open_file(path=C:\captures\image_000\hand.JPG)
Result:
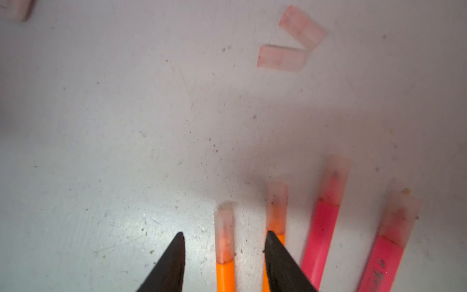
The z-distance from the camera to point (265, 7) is 153 mm.
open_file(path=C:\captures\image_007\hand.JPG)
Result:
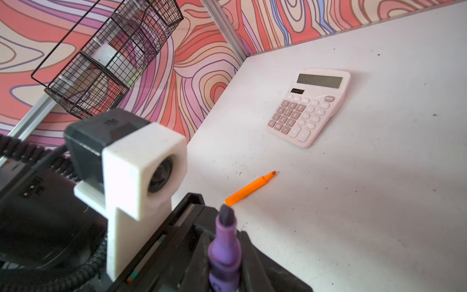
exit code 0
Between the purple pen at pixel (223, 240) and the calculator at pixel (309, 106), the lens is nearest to the purple pen.
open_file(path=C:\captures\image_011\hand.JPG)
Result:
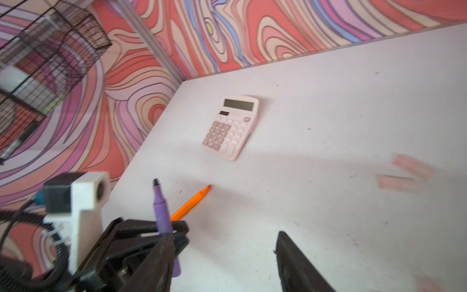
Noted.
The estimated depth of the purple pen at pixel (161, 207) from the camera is 185 mm.
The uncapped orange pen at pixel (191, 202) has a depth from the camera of 360 mm.
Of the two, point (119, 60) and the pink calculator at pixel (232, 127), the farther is point (119, 60).
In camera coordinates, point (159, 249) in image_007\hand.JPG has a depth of 111 mm.
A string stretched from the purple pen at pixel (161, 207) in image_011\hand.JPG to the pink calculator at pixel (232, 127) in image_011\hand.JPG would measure 258 mm.
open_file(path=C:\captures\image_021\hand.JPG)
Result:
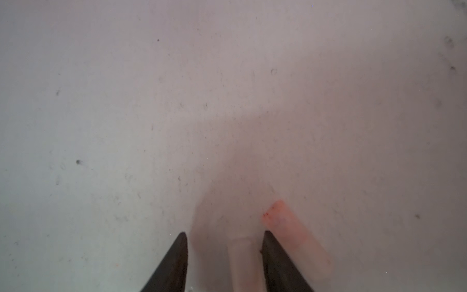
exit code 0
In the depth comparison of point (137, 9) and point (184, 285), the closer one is point (184, 285).
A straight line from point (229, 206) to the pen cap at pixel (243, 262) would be 29 mm long.
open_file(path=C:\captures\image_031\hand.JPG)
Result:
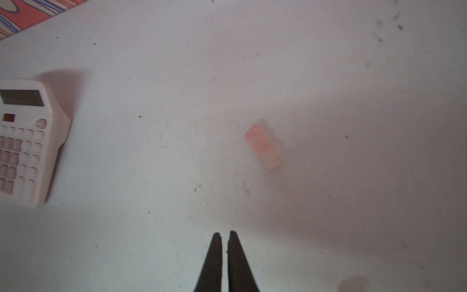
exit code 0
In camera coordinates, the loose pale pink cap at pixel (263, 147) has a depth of 153 mm.
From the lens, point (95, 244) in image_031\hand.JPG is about 174 mm away.
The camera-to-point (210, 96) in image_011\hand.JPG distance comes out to 575 mm.
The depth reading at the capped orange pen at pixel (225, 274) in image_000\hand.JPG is 140 mm.
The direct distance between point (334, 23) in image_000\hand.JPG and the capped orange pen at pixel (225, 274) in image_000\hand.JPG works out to 215 mm.
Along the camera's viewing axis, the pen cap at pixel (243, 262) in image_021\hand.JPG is 100 mm out.
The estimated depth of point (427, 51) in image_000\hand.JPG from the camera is 149 mm.
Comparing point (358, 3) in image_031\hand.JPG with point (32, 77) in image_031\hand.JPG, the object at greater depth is point (32, 77) in image_031\hand.JPG.
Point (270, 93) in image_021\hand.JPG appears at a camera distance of 112 mm.
